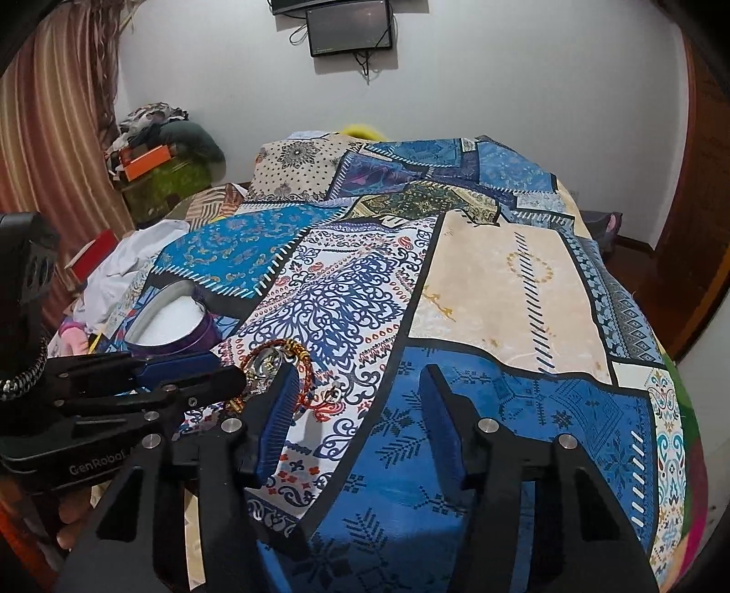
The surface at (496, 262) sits 25.4 centimeters from the camera.
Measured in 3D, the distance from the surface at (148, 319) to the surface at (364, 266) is 22.9 centimeters.
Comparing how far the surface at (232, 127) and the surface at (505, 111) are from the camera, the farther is the surface at (232, 127).
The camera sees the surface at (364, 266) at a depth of 22.6 centimeters.
